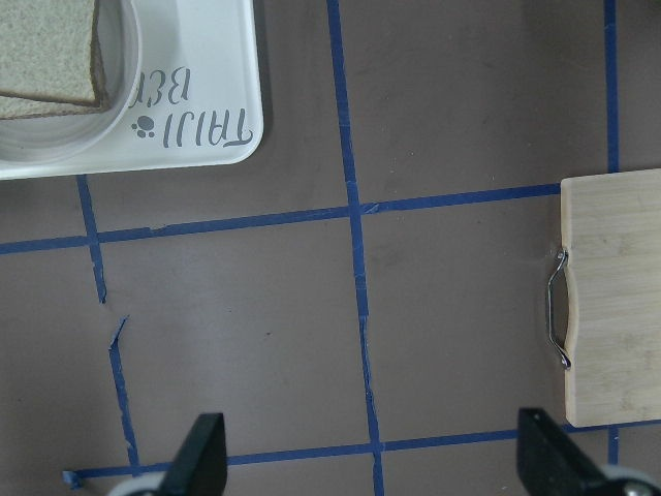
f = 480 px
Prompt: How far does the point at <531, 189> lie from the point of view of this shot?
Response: 437 millimeters.

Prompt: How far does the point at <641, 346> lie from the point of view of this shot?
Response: 445 millimeters.

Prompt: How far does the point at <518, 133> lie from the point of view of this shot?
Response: 429 millimeters.

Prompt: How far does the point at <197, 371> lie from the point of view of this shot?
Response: 467 millimeters.

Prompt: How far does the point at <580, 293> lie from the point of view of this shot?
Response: 437 millimeters.

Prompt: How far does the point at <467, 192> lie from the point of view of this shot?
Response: 438 millimeters.

